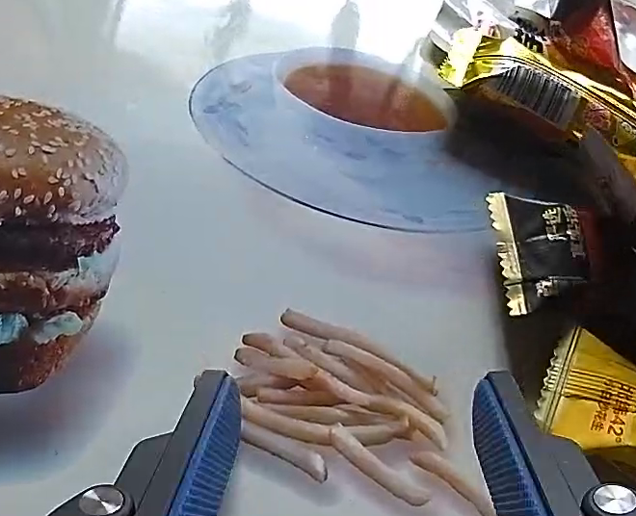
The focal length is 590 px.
Prompt: Estimate the camera's range to the spot at [596, 486]. A rough figure will do.
Response: about 3 inches

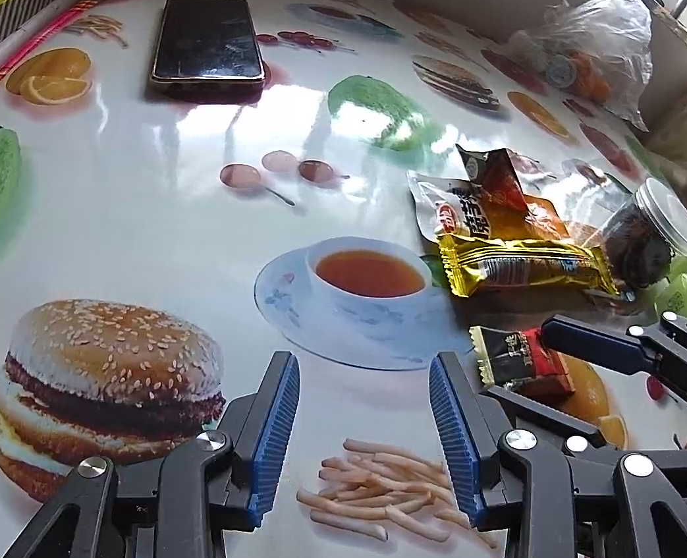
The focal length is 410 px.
Prompt: Estimate the camera's range to the spot at [304, 1]. A rough figure will do.
Response: about 14 inches

